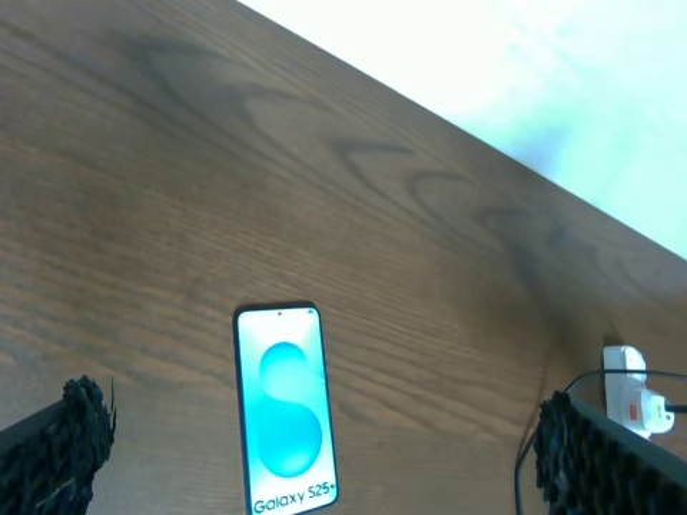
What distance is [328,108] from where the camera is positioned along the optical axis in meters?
0.464

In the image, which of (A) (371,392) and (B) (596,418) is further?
(A) (371,392)

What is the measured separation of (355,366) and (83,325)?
0.728 feet

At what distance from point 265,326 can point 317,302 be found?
0.190 ft

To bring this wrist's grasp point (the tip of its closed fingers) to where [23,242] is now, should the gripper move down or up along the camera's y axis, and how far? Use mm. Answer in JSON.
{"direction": "up", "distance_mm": 44}

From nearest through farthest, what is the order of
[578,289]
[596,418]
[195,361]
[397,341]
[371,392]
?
[596,418] → [195,361] → [371,392] → [397,341] → [578,289]

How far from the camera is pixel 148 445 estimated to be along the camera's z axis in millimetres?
309

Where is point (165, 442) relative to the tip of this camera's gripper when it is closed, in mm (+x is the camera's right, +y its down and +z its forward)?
(-119, 95, 221)

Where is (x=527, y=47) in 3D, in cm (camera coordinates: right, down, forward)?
(17.8, -20.3, 45.6)

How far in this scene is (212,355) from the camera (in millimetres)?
347

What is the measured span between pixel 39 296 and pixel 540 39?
1.552 feet

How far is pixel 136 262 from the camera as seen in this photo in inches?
13.03

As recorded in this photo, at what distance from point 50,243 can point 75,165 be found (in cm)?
6.0

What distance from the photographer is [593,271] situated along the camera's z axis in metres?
0.671

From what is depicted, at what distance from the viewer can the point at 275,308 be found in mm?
383

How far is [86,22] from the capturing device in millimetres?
348

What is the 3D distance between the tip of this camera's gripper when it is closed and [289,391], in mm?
283

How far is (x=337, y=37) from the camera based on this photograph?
465mm

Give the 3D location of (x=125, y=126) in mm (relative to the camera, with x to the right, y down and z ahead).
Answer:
(-167, -100, 348)

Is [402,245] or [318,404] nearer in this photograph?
[318,404]

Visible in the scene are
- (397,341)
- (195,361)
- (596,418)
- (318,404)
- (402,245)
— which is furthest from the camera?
(402,245)

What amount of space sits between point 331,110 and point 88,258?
0.268m

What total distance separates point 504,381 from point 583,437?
18.26 inches

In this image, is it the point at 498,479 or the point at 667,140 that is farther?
the point at 667,140

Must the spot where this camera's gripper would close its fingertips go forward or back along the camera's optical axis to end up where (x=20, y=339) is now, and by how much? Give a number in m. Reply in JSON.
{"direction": "forward", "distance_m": 0.187}

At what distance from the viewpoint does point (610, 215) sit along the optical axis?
0.734 m

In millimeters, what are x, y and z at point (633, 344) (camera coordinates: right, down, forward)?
(419, 126, 686)
